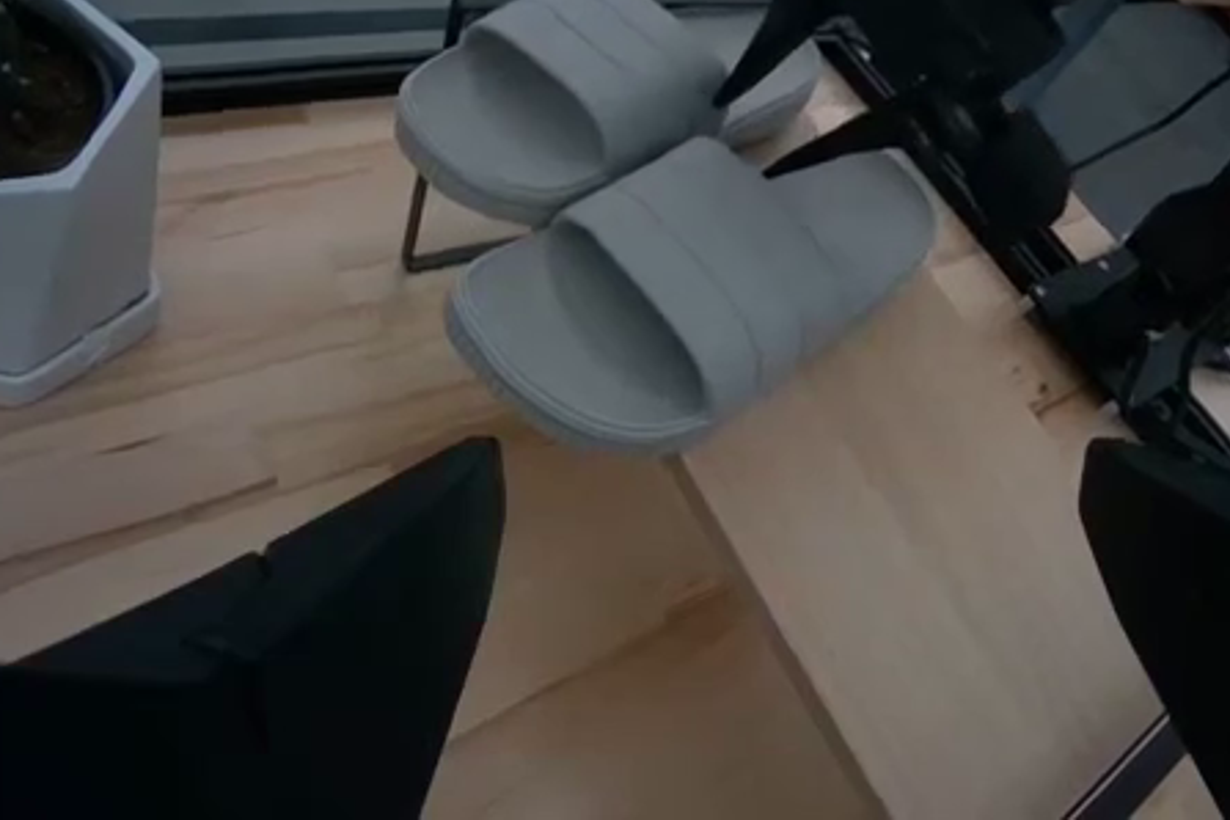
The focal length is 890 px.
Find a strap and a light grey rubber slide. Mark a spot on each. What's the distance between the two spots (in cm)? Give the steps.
Strap: at (692, 224), depth ≈ 34.0 cm
Light grey rubber slide: at (642, 315), depth ≈ 33.3 cm
Gap in the image plane ≈ 3.9 cm
Depth gap = 34.0 − 33.3 = 0.7 cm
Distance = √(gap in the image plane² + depth gap²) = √(3.9² + 0.7²) = 4.0 cm
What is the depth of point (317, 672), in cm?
6.7
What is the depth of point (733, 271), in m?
0.337
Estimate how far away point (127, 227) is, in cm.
38.0
